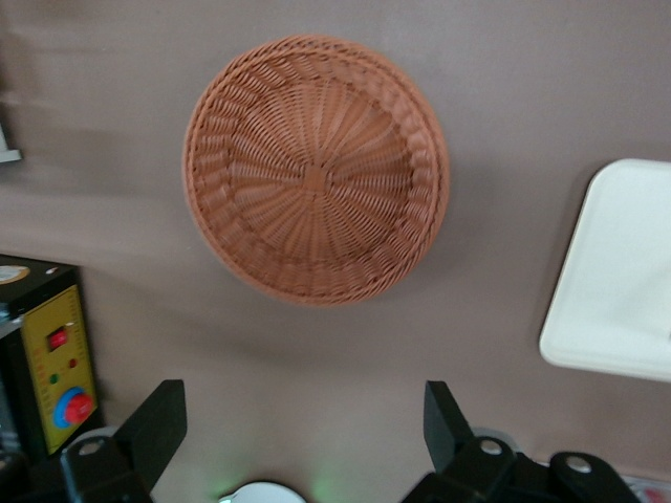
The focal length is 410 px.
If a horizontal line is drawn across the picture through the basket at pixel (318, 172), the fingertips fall below it.
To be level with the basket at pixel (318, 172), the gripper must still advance 13 inches.
